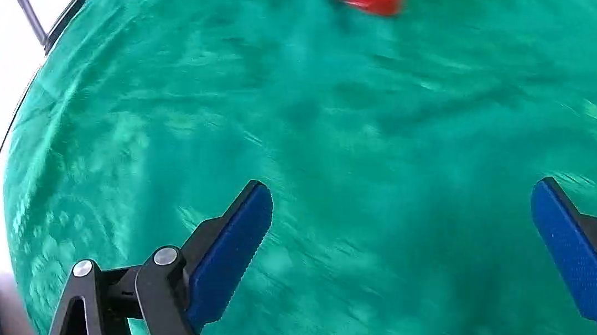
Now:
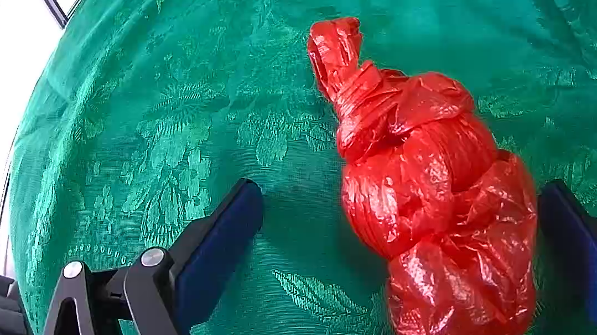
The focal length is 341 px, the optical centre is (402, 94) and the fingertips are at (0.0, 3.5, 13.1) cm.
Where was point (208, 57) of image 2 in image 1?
[158, 73]
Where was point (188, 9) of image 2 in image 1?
[147, 36]
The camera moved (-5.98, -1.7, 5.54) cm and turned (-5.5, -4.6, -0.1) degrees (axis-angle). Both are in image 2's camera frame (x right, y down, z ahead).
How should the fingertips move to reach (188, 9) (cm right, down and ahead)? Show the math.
Match in image 1: (147, 36)
Lens distortion: too large to triangulate
Depth by eye: about 16.8 cm
Right of the camera: about -12.7 cm
Down from the camera: about -5.0 cm
Offset = (right, down, depth) - fingertips = (-12.7, -5.0, 16.8) - (0.0, 3.5, 13.1) = (-12.7, -8.5, 3.7) cm
Between the fingers? no
